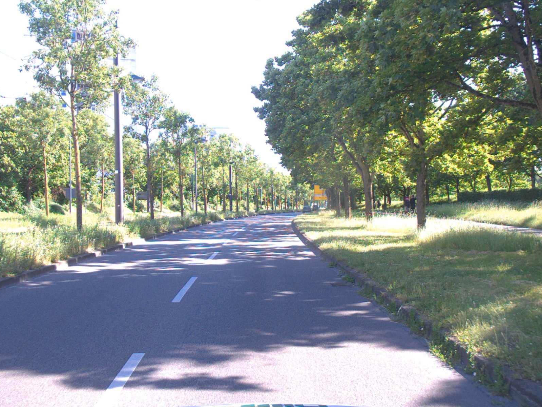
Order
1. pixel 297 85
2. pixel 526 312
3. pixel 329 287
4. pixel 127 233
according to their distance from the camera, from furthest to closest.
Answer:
pixel 297 85 → pixel 127 233 → pixel 329 287 → pixel 526 312

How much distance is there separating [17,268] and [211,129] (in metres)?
38.6

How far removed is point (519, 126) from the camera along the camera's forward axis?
14311mm

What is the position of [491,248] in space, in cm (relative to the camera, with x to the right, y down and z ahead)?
(550, 106, 1384)

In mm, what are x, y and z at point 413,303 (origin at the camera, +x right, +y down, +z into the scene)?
(1995, 1338, 7731)

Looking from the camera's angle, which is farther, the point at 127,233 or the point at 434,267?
the point at 127,233

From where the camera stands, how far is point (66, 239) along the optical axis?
14538mm

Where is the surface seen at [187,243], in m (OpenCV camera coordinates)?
(-3.28, 1.47, 21.41)

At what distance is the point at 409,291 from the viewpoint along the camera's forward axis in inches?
335

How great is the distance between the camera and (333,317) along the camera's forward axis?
24.8ft

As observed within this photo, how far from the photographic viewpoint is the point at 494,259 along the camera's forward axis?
11.8 m

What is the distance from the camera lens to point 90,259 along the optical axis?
14.9 meters

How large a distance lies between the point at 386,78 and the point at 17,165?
57.7 m

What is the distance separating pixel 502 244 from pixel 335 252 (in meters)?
4.22

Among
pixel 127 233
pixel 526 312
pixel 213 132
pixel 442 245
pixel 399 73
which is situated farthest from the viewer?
pixel 213 132

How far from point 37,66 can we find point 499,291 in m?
14.2

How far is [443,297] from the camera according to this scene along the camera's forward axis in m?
7.47

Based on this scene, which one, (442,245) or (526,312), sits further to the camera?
(442,245)

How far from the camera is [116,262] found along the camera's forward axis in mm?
14143

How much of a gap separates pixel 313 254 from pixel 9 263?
28.8ft

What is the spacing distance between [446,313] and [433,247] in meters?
8.63

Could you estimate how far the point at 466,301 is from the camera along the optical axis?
7303 mm

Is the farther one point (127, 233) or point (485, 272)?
point (127, 233)
